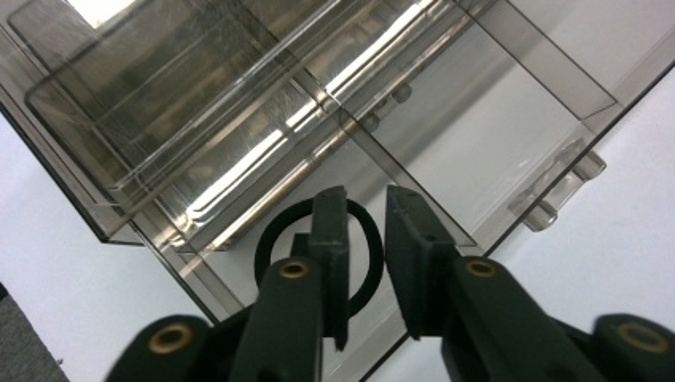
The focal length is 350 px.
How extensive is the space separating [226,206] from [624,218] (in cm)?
22.3

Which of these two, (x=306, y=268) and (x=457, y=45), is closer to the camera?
(x=306, y=268)

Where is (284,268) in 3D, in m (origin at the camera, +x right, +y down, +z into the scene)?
(-0.011, 0.016, 0.072)

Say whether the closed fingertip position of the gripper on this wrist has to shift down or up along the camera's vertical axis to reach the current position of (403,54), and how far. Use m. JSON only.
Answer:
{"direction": "up", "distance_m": 0.092}

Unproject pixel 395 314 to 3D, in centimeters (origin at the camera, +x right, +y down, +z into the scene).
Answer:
(3.1, 6.6, 18.5)

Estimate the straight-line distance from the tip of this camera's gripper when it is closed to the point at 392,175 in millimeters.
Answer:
91

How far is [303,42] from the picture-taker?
0.712ft

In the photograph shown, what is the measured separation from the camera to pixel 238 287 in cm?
18.8

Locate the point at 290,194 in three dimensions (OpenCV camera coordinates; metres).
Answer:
(-0.027, 0.002, 0.199)

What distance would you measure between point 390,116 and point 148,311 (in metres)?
0.175

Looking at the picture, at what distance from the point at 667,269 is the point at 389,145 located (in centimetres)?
16.5

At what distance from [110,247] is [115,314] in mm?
37

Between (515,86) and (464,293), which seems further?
(515,86)

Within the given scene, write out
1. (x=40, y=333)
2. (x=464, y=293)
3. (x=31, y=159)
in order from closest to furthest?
(x=464, y=293), (x=40, y=333), (x=31, y=159)

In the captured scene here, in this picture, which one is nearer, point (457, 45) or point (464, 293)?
point (464, 293)

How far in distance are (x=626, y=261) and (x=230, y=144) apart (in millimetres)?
231

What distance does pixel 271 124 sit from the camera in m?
0.205

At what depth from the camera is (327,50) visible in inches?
8.53

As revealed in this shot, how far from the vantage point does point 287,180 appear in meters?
0.199

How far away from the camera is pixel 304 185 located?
0.200m

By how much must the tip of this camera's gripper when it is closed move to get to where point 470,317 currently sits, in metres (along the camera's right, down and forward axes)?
(0.014, 0.015, -0.053)

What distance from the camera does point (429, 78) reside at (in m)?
0.212

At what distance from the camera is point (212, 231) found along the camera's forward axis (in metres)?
0.191

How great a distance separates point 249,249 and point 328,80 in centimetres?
11.1

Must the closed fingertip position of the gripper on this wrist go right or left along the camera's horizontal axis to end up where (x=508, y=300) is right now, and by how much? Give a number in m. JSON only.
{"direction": "right", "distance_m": 0.021}

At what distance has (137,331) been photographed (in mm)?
185

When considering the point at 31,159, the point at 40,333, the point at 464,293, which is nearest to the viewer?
the point at 464,293
